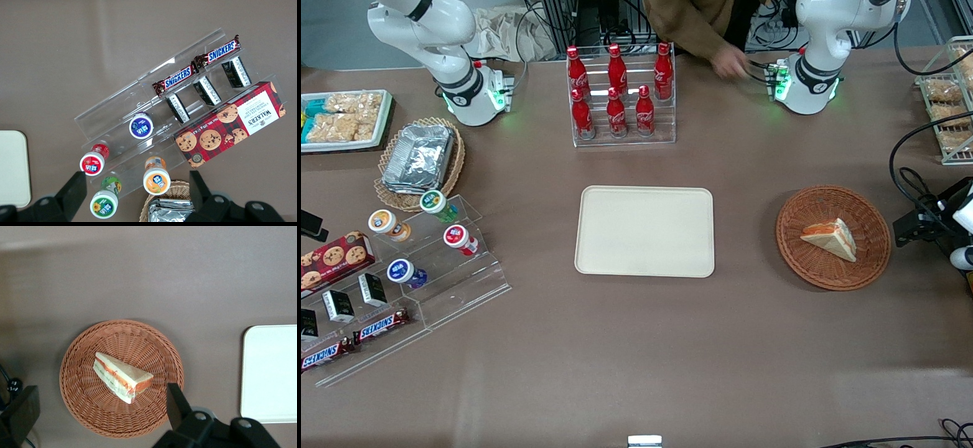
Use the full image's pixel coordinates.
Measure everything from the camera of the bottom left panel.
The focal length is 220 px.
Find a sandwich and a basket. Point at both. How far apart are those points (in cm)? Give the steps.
Sandwich: at (121, 376), depth ≈ 45.2 cm
Basket: at (79, 398), depth ≈ 54.4 cm
Offset in the image plane ≈ 13.5 cm
Depth offset = 54.4 - 45.2 = 9.2 cm
Distance = √(offset in the image plane² + depth offset²) = √(13.5² + 9.2²) = 16.3 cm
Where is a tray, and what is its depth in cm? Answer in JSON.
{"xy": [276, 371], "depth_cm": 56.0}
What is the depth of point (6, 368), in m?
0.568
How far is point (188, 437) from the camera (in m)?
0.086
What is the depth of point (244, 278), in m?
0.536
